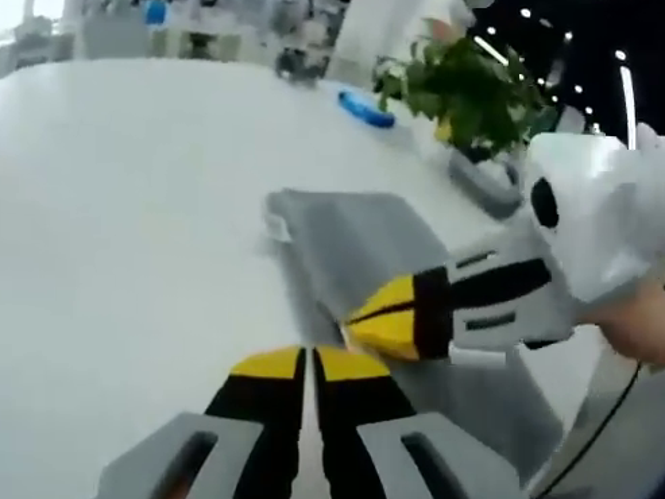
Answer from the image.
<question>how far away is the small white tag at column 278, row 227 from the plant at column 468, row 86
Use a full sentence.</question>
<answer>The actual distance between the plant at column 468, row 86 and the small white tag at column 278, row 227 is close to 46.6cm.</answer>
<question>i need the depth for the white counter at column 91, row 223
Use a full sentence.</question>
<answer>The camera is separated from the white counter at column 91, row 223 by 18.3cm.</answer>
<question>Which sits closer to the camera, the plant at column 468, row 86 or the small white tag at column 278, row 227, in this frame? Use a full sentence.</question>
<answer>Between the small white tag at column 278, row 227 and the plant at column 468, row 86, the nearer to the camera turns out to be the small white tag.</answer>
